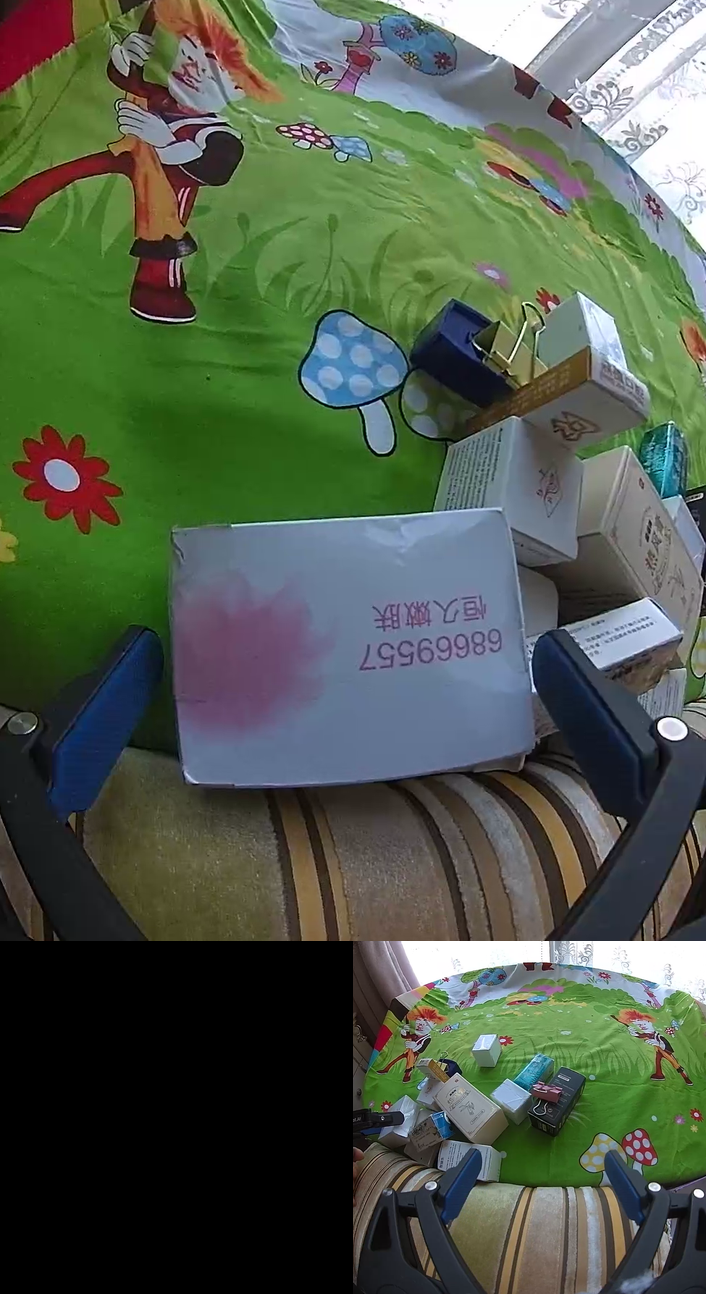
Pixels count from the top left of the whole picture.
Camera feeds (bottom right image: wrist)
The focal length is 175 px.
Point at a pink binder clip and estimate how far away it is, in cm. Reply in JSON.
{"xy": [546, 1093], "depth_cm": 20.0}
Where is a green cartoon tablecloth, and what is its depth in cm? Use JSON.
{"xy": [597, 1045], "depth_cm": 31.2}
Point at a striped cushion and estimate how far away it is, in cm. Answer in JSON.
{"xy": [535, 1226], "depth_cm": 11.8}
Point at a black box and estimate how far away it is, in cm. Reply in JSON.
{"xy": [557, 1102], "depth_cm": 20.2}
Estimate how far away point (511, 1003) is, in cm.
42.5
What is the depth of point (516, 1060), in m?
0.298
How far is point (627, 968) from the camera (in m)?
0.445
